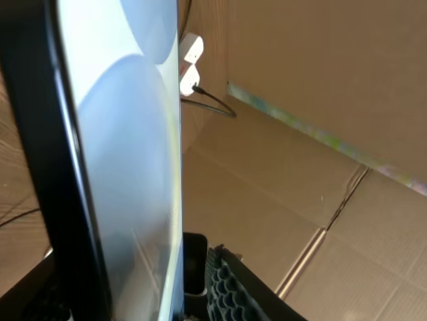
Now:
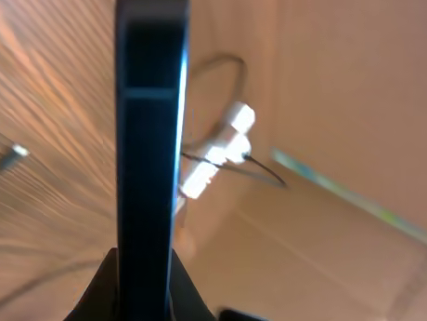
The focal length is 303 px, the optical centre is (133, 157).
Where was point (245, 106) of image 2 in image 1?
[198, 38]
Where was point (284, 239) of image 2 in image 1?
[239, 170]
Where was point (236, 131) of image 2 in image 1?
[189, 64]
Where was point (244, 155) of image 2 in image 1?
[193, 87]
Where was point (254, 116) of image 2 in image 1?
[204, 46]
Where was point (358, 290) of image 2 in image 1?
[303, 210]
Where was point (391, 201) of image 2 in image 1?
[334, 127]
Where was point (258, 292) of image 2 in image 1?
[216, 221]
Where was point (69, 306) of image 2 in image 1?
[30, 251]
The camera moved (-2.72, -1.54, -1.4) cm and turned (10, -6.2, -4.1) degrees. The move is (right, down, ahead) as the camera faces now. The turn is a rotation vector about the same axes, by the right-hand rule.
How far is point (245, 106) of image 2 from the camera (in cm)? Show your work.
Match in image 1: (198, 38)
Lens distortion: small
Without the rotation = (198, 38) rotated by (-10, 6.2, 4.1) degrees = (236, 99)
Disparity in x = 236 - 245 = -9 px, too small to triangulate
Depth ≈ 57.4 cm
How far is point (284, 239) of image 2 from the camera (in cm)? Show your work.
Match in image 1: (239, 170)
Lens distortion: small
Without the rotation = (239, 170) rotated by (-10, 6.2, 4.1) degrees = (278, 235)
Disparity in x = 278 - 284 = -6 px, too small to triangulate
Depth ≈ 87.0 cm
